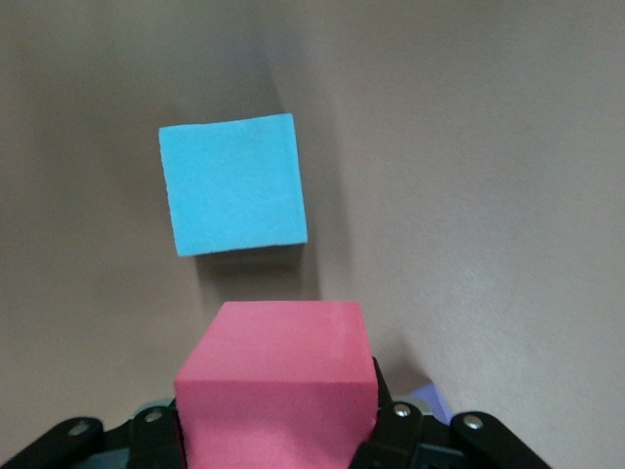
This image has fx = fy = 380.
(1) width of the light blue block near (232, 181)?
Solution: 0.060 m
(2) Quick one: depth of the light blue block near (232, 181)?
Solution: 0.169 m
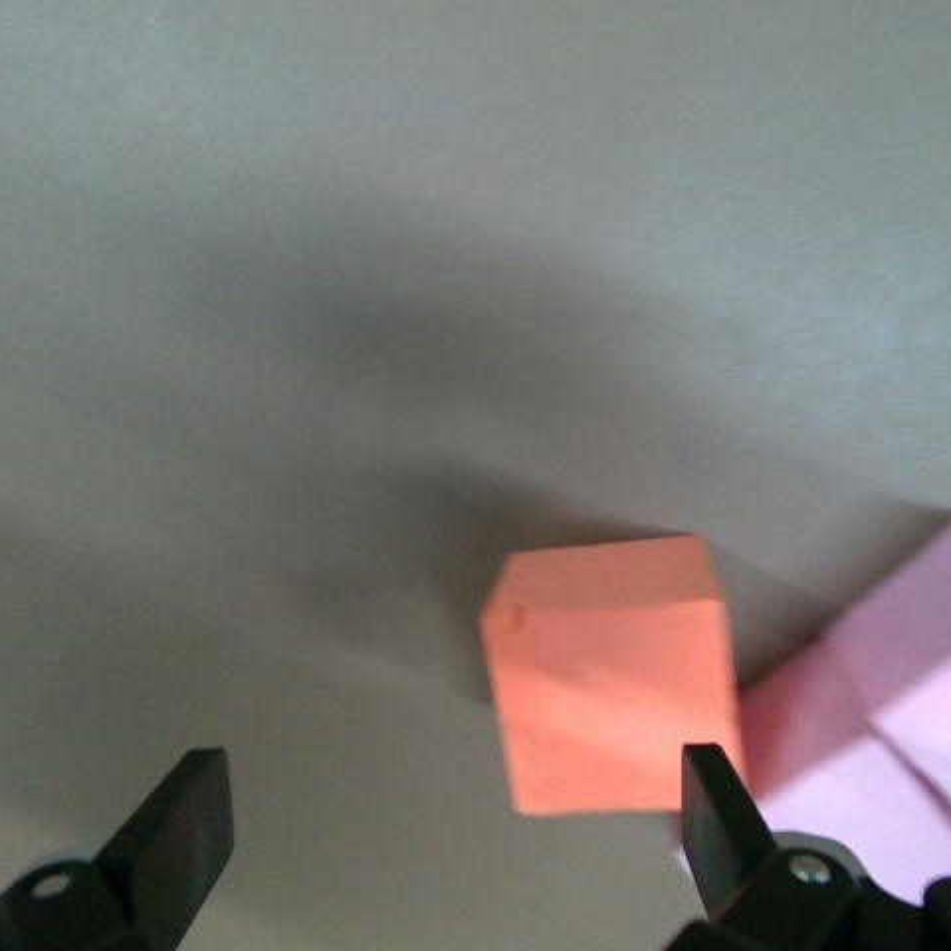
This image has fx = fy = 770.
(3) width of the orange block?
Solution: 0.062 m
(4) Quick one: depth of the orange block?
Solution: 0.196 m
